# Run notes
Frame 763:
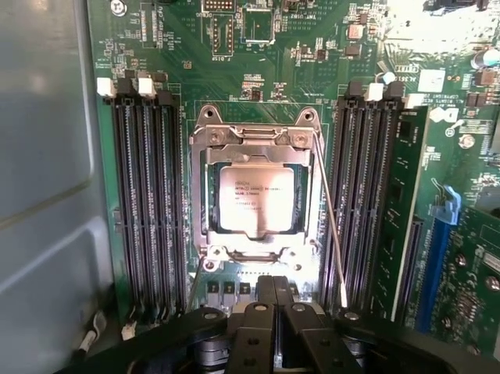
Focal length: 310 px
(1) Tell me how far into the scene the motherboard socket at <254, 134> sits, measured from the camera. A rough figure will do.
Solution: 17 centimetres
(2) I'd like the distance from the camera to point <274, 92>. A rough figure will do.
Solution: 17 centimetres
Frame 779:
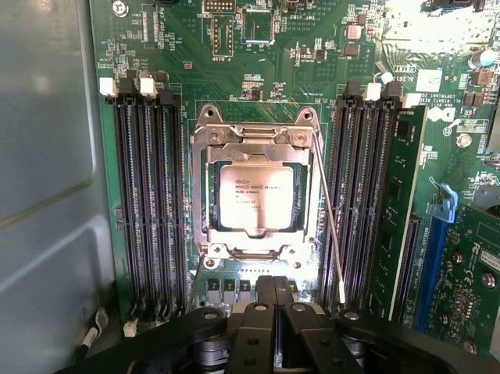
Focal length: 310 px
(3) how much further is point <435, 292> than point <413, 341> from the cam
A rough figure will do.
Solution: 11 centimetres
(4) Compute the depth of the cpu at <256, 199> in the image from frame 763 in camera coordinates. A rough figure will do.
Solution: 18 centimetres
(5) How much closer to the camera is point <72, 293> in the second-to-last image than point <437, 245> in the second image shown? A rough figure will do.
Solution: 3 centimetres
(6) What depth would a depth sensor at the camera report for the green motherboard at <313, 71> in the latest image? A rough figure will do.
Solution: 17 centimetres
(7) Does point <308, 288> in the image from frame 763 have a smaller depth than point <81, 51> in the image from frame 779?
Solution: no
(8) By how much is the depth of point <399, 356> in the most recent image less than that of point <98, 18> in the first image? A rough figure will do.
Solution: 8 centimetres
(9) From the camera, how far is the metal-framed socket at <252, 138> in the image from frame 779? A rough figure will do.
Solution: 17 centimetres
